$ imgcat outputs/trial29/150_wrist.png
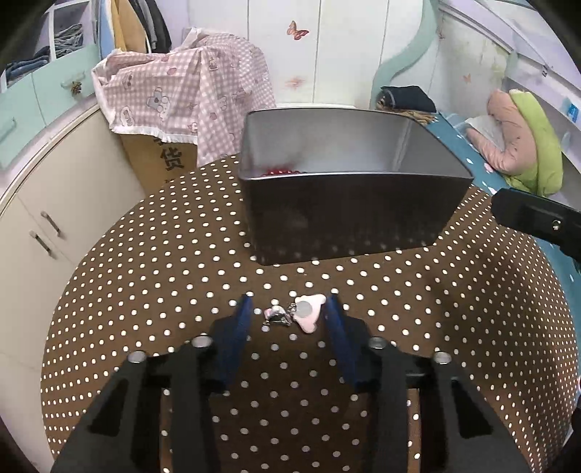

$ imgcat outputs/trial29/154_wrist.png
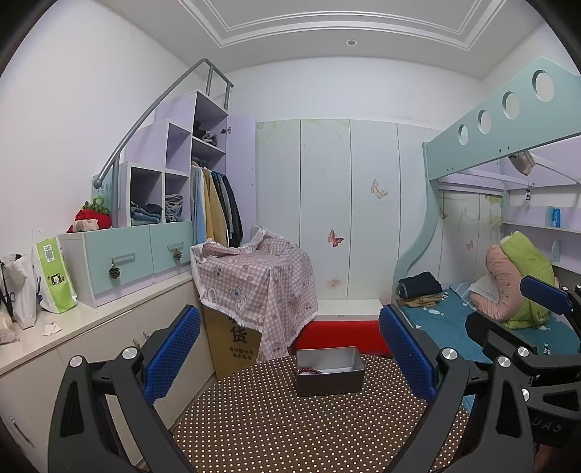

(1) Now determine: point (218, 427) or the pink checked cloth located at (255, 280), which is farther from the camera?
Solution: the pink checked cloth located at (255, 280)
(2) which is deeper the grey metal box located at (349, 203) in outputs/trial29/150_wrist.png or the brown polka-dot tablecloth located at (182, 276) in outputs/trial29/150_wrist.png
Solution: the brown polka-dot tablecloth
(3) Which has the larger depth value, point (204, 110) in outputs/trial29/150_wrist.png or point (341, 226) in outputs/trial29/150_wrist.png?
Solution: point (204, 110) in outputs/trial29/150_wrist.png
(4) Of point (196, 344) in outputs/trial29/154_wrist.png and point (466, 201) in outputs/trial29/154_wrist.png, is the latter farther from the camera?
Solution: yes
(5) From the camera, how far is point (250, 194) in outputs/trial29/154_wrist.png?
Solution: 1.752 m
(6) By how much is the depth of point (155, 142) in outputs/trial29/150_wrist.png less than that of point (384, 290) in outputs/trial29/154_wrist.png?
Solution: 1.047 m
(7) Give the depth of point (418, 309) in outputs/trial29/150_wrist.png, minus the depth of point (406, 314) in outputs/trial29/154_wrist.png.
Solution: -1.192 m
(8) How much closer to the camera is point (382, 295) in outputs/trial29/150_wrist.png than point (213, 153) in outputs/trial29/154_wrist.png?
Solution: 1.511 m
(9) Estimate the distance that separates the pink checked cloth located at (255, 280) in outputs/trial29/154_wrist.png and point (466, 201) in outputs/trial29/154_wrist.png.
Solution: 1.820 m
